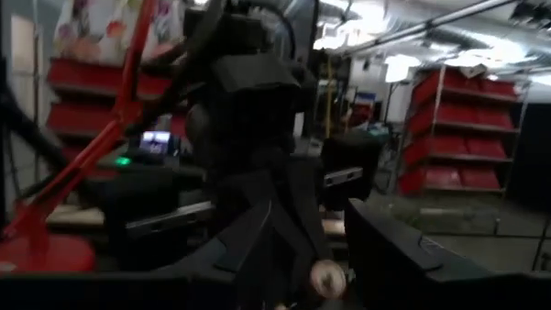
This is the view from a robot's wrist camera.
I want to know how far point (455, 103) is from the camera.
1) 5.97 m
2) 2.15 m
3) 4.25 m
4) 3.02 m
4
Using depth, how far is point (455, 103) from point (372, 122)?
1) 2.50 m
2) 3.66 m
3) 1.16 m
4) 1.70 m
4
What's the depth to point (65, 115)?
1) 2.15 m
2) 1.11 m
1
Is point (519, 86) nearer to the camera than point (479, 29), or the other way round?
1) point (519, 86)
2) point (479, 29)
1
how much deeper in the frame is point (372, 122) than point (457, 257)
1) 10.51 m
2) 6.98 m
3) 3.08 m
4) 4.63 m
4
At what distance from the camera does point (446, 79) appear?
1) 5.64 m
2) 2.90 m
2
